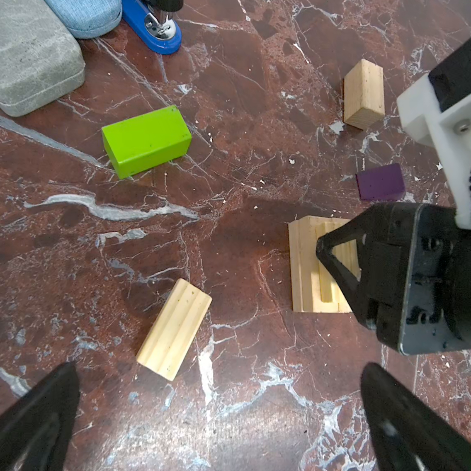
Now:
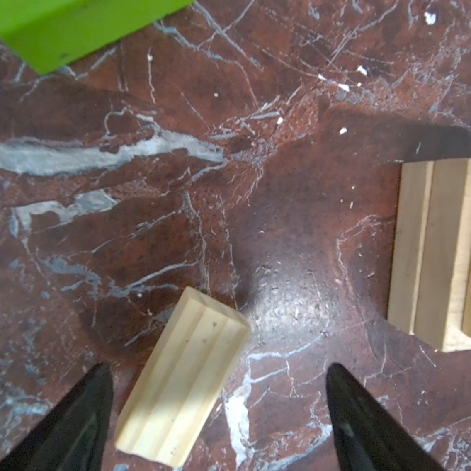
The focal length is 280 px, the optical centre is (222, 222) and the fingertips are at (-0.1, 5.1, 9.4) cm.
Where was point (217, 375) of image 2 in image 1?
[194, 322]
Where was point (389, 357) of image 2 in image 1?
[299, 336]
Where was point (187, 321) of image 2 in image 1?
[179, 289]
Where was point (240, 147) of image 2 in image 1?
[205, 212]
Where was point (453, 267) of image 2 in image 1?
[311, 266]
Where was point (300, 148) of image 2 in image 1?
[235, 214]
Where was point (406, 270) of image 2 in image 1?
[295, 276]
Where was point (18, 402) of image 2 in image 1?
[82, 340]
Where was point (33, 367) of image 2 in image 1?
[94, 318]
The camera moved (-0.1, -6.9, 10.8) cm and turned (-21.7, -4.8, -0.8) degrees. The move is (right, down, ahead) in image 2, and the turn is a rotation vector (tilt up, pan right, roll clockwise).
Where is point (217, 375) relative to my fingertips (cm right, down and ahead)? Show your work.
In image 1: (194, 322)
Lens distortion: small
Corrected for the turn = (194, 322) rotated by (21.7, 4.8, 0.8) degrees = (218, 212)
Disparity in y = 212 - 375 = -163 px
Pixels from centre = 212 - 222 = -10 px
Depth = (focal length · move down - pixels from centre · move ahead) / disparity = (280 · (-6.9) - (-10) · 10.8) / (-163) = (-1932 - (-108)) / (-163) = -1824 / (-163) = 11.2 cm
Right of the camera ≈ -0.2 cm
Down from the camera ≈ 5.7 cm
Offset = (right, down, depth) - fingertips = (-0.2, 5.7, 11.2) - (-0.1, 5.1, 9.4) = (-0.1, 0.6, 1.8) cm
Between the fingers? maybe
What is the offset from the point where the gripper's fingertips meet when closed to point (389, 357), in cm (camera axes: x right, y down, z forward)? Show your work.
In image 1: (299, 336)
Lens distortion: small
Corrected for the turn = (299, 336) rotated by (21.7, 4.8, 0.8) degrees = (317, 227)
Disparity in y = 227 - 357 = -130 px
Pixels from centre = 227 - 222 = 5 px
Depth = (focal length · move down - pixels from centre · move ahead) / disparity = (280 · (-6.9) - 5 · 10.8) / (-130) = (-1932 - 54) / (-130) = -1986 / (-130) = 15.3 cm
Right of the camera ≈ 9.2 cm
Down from the camera ≈ 6.9 cm
Offset = (right, down, depth) - fingertips = (9.2, 6.9, 15.3) - (-0.1, 5.1, 9.4) = (9.3, 1.8, 5.9) cm
Between the fingers? no
